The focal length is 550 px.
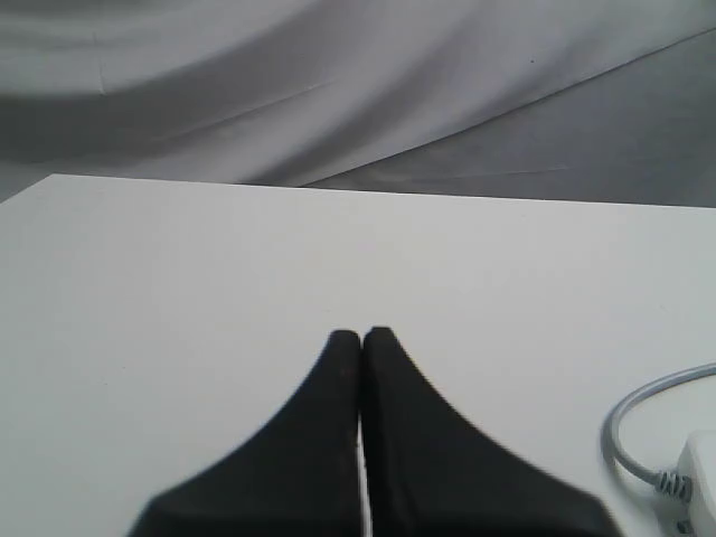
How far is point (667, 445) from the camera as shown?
1.136 ft

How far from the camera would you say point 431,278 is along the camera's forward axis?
1.759 ft

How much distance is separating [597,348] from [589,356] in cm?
1.5

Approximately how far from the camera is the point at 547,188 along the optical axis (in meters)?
1.232

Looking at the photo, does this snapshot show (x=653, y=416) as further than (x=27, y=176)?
No

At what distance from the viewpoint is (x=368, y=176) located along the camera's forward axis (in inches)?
48.59

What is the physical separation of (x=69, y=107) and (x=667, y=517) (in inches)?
47.90

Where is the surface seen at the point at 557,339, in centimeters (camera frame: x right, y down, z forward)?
(16.1, 7.7, 44.3)

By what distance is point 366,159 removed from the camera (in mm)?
1214

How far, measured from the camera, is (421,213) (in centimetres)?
67.9

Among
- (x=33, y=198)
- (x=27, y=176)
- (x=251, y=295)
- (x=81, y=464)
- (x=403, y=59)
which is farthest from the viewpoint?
(x=27, y=176)

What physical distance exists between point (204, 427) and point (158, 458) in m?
0.033

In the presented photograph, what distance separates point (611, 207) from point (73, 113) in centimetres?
104.2

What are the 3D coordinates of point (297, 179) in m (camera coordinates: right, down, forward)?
(-0.133, -0.144, 1.238)

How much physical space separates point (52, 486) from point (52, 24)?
1040mm

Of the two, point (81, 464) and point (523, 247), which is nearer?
point (81, 464)

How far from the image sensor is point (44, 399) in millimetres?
399

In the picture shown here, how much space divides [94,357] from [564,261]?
443 millimetres

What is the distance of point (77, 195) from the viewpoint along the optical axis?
0.723 meters

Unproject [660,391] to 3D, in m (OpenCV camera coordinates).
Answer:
(0.214, 0.104, 0.392)

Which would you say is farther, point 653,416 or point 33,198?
point 33,198

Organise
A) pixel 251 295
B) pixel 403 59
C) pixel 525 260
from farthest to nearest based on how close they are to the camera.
pixel 403 59 → pixel 525 260 → pixel 251 295

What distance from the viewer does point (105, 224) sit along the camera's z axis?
651 millimetres
